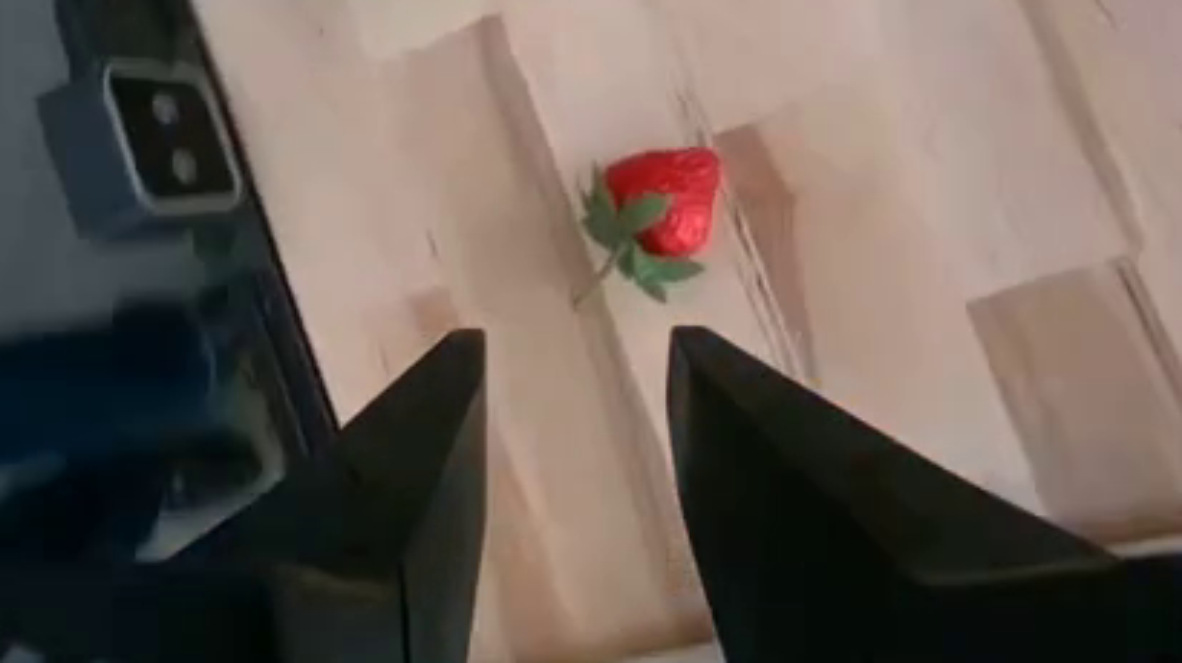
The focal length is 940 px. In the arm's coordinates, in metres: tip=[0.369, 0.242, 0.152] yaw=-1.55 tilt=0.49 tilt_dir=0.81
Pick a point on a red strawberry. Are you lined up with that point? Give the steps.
Red strawberry: at (655, 206)
Going straight down, the gripper lands at: (741, 265)
Offset right in the picture ≈ -0.018 m
Offset up in the picture ≈ 0.015 m
Picture right, in the arm's axes = (cos(yaw), sin(yaw)) = (cos(-1.55), sin(-1.55)) = (0.021, -1.000)
Picture up, in the arm's axes = (-sin(yaw), cos(yaw)) = (1.000, 0.021)
Move = offset right × picture right + offset up × picture up = -0.018 × (0.021, -1.000) + 0.015 × (1.000, 0.021) = (0.015, 0.018) m
New position = tip + move = (0.369, 0.242) + (0.015, 0.018) = (0.384, 0.260) m
Distance to move = √(0.015² + 0.018²) = 0.023 m
Lined up (within 0.02 m)? 0.023 ≥ 0.02, so no
